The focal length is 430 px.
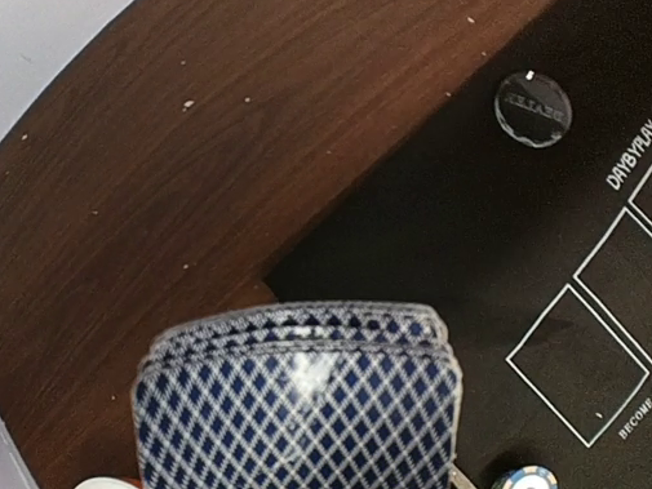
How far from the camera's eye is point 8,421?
0.334 m

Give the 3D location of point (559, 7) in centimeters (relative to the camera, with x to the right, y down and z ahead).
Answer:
(20.7, -20.9, 30.6)

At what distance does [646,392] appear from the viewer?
24.4 centimetres

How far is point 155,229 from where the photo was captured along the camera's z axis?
13.21 inches

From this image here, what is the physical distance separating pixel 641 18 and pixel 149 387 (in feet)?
1.481

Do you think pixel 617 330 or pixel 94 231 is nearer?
pixel 617 330

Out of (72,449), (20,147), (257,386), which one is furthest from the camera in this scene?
(20,147)

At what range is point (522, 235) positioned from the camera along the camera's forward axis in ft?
0.924

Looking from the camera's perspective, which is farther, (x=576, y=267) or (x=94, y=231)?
(x=94, y=231)

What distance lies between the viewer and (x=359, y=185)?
30.6 cm

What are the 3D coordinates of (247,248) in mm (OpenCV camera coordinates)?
(-58, 3, 318)

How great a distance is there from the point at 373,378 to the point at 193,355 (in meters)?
0.027

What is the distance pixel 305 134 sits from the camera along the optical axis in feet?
1.070

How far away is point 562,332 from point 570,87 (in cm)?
18.9

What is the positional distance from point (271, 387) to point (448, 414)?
0.093 feet

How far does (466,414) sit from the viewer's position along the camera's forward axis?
26.6 cm

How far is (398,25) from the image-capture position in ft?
1.084

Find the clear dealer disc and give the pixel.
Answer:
[532,107]
